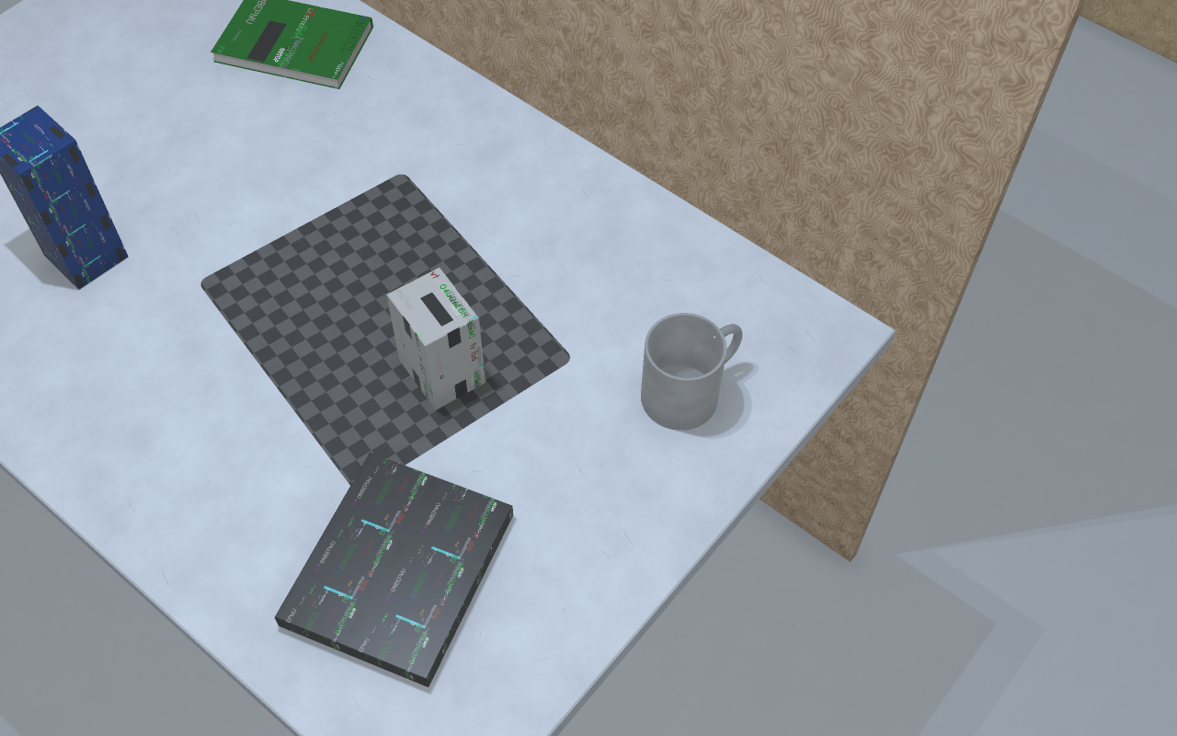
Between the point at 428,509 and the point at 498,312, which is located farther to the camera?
the point at 498,312

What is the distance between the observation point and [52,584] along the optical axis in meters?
2.230

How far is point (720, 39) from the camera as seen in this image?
1.603m

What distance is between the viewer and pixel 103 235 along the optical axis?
4.817 ft

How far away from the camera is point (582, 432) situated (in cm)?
139.5

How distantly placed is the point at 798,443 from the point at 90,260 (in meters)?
0.814

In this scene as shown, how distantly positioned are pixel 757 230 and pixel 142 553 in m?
0.923

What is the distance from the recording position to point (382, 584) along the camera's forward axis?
50.06 inches

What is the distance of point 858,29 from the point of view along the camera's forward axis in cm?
144.6

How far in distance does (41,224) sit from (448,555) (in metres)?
0.575

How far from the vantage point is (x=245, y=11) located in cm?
172.5

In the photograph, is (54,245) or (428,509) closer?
(428,509)

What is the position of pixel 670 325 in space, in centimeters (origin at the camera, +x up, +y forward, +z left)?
(4.5, 137.2, -8.6)

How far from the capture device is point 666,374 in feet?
4.331

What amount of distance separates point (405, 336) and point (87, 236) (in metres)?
0.392

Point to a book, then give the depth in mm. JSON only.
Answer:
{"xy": [293, 40], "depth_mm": 1695}

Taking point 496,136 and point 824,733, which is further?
point 824,733

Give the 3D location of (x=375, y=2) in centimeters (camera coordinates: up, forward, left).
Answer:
(57.9, 207.7, 33.7)
